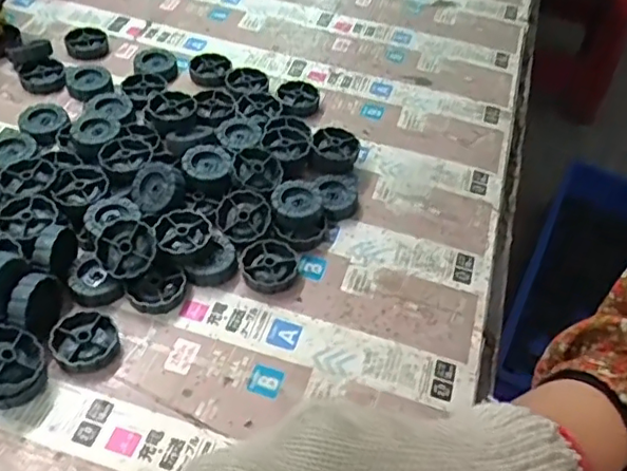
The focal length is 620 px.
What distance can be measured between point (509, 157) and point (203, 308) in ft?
0.996

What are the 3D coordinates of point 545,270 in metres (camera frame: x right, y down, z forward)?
(0.483, 0.074, 1.293)

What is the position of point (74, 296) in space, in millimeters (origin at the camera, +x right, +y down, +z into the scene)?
(-157, 40, 407)

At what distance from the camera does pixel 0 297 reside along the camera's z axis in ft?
1.203

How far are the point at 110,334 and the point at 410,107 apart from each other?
330mm

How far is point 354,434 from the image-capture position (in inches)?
8.94

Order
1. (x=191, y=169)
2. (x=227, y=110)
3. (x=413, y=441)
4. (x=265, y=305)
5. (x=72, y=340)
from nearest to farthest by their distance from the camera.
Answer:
(x=413, y=441)
(x=72, y=340)
(x=265, y=305)
(x=191, y=169)
(x=227, y=110)

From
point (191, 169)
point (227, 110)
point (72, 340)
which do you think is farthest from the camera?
point (227, 110)

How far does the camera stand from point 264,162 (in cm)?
47.3

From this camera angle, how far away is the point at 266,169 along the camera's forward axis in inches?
18.60

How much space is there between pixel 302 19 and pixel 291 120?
0.179 m

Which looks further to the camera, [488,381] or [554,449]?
[488,381]

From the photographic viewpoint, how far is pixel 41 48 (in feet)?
1.855

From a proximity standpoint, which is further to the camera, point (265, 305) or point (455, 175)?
point (455, 175)

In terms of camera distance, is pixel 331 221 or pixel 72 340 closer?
pixel 72 340

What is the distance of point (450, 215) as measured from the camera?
0.484 meters

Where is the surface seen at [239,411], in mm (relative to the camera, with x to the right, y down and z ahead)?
(-44, 105, 371)

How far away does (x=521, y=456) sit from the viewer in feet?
0.767

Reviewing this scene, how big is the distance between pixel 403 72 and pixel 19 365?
1.387ft

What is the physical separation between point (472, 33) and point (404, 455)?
1.716 ft

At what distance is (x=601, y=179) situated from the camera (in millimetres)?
1225

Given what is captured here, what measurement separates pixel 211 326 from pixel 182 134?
17.0 centimetres

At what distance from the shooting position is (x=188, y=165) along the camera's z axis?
18.37 inches
